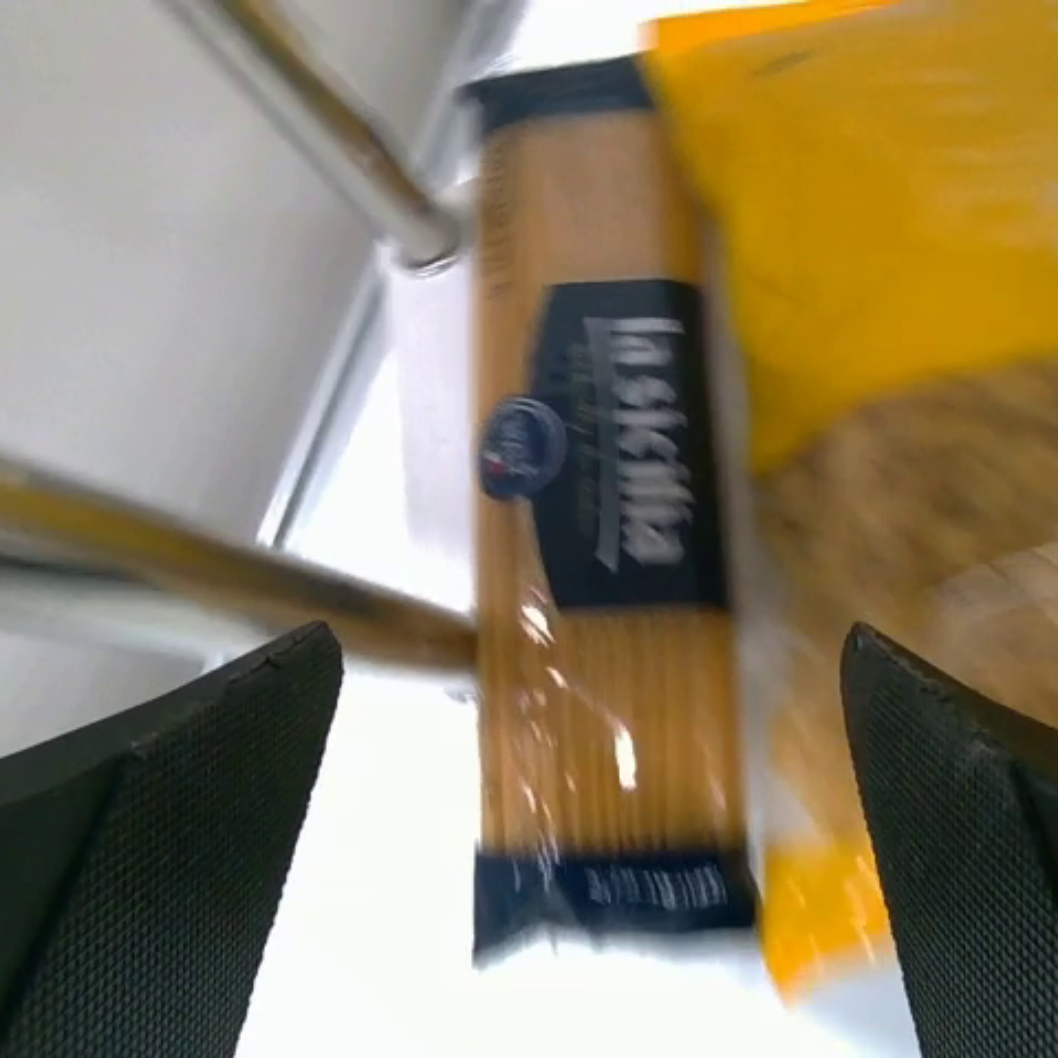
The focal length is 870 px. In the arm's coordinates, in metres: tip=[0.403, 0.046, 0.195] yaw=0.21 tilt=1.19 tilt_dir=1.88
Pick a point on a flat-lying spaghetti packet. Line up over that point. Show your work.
Flat-lying spaghetti packet: pixel (611, 772)
Where the gripper would land: (676, 691)
Error right in the image ≈ -0.017 m
Error up in the image ≈ -0.020 m
Image right, in the arm's axes = (cos(yaw), sin(yaw)) = (cos(0.21), sin(0.21)) = (0.978, 0.208)
Image up, in the arm's axes = (-sin(yaw), cos(yaw)) = (-0.208, 0.978)
Move = error right × image right + error up × image up = -0.017 × (0.978, 0.208) + (-0.020) × (-0.208, 0.978) = (-0.012, -0.023) m
Goal = tip + move = (0.403, 0.046) + (-0.012, -0.023) = (0.391, 0.023) m
Distance to move = √((-0.012)² + (-0.023)²) = 0.026 m
Lined up before the move (within 0.02 m)? 0.026 ≥ 0.02, so no
